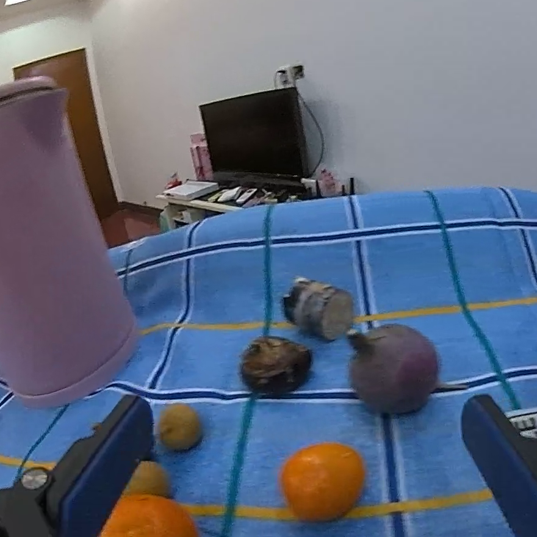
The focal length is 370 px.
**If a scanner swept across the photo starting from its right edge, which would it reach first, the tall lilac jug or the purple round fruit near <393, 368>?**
the purple round fruit

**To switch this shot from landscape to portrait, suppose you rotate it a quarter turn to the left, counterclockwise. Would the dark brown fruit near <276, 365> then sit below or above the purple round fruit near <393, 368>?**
below

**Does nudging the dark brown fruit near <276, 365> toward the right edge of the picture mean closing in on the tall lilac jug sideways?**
no

